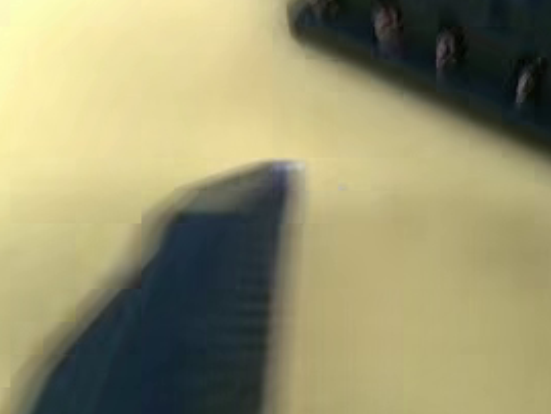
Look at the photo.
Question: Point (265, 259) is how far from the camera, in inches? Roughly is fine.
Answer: It's 3 in away.

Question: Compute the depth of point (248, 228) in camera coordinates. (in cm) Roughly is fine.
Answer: Roughly 8 cm.

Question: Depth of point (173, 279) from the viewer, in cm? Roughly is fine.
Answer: It's about 7 cm away.

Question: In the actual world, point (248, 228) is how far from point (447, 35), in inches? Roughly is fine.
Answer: Best guess: 4 in.

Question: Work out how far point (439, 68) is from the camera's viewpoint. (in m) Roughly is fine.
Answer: It's about 0.16 m away.

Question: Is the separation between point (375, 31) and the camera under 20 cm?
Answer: yes

